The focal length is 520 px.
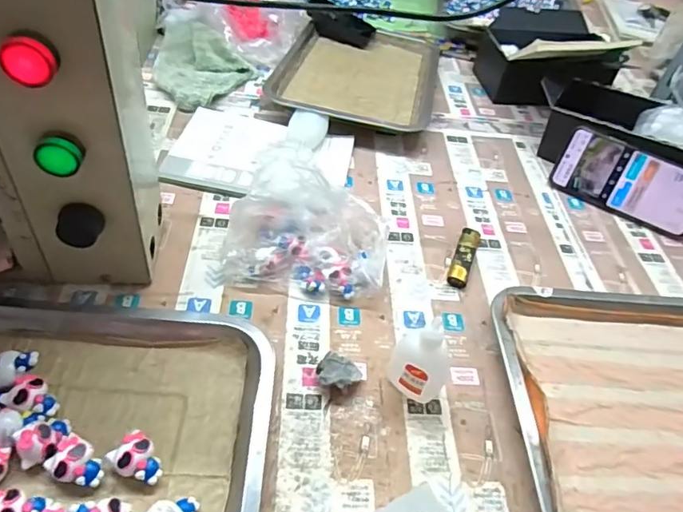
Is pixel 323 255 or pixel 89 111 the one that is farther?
pixel 323 255

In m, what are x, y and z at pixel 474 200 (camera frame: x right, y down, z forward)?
(0.153, -0.064, 0.597)

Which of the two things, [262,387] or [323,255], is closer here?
[262,387]

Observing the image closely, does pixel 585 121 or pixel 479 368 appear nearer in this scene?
pixel 479 368

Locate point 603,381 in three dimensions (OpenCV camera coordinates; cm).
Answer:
(22.5, 10.8, 45.1)

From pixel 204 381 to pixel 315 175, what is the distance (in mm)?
199

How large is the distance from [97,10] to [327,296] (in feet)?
0.93

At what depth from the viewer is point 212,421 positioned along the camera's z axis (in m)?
0.38

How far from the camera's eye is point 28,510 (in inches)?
12.47

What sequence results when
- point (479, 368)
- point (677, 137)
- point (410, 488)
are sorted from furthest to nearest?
point (677, 137) → point (479, 368) → point (410, 488)

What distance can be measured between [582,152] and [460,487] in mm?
422

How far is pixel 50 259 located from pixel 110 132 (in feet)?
0.49

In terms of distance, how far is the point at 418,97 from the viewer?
0.71m

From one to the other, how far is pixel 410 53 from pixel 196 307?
555 millimetres

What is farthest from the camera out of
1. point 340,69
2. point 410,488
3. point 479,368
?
point 340,69

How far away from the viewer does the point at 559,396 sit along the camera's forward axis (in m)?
0.43

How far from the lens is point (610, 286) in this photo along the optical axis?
1.742 ft

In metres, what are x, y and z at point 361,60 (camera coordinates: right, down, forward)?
(0.030, -0.294, 0.777)

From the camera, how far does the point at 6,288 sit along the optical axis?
1.439 ft

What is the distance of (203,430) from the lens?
37.7 centimetres

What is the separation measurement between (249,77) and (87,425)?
498mm

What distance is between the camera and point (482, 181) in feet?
2.04

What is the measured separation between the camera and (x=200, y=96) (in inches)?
24.88
